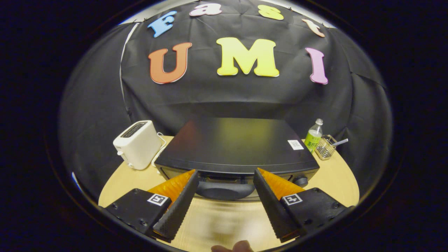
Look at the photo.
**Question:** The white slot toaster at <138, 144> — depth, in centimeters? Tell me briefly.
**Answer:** In camera coordinates, the white slot toaster at <138, 144> has a depth of 33.5 cm.

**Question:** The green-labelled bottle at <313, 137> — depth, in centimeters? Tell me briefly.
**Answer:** In camera coordinates, the green-labelled bottle at <313, 137> has a depth of 32.4 cm.

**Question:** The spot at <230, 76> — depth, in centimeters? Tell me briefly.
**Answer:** In camera coordinates, the spot at <230, 76> has a depth of 55.9 cm.

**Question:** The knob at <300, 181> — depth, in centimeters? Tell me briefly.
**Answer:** In camera coordinates, the knob at <300, 181> has a depth of 16.6 cm.

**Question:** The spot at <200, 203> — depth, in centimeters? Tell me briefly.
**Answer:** In camera coordinates, the spot at <200, 203> has a depth of 26.2 cm.

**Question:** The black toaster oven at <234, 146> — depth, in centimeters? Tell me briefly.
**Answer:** In camera coordinates, the black toaster oven at <234, 146> has a depth of 22.7 cm.

